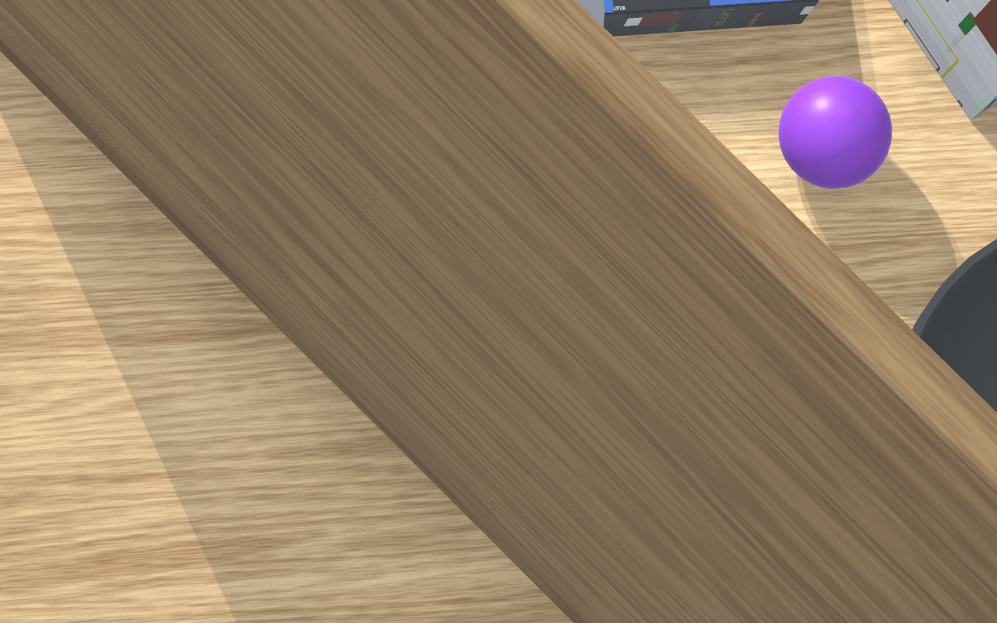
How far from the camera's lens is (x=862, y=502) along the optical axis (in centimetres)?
75.8

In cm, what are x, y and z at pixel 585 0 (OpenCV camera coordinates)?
(2.7, -9.7, 92.5)

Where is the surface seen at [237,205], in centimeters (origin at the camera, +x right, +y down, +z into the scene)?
(-8.8, -3.6, 101.1)

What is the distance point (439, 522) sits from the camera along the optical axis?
109.3cm

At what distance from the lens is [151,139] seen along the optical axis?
40.66 inches

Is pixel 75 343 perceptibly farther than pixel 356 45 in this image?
Yes

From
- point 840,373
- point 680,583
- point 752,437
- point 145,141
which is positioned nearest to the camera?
point 840,373

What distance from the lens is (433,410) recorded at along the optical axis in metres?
1.015

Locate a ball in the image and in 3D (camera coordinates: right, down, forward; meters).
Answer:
(835, 131), at (0.125, -0.067, 1.107)

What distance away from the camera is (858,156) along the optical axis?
1.111 m

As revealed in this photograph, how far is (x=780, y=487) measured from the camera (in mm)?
799

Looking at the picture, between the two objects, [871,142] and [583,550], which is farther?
[871,142]

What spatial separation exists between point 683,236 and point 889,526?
10.0cm

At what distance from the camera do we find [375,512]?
1090 millimetres

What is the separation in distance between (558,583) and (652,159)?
39.2 cm

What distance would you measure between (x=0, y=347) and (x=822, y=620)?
0.364 m

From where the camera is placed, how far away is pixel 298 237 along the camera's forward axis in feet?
3.220

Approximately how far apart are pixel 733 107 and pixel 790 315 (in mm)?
456
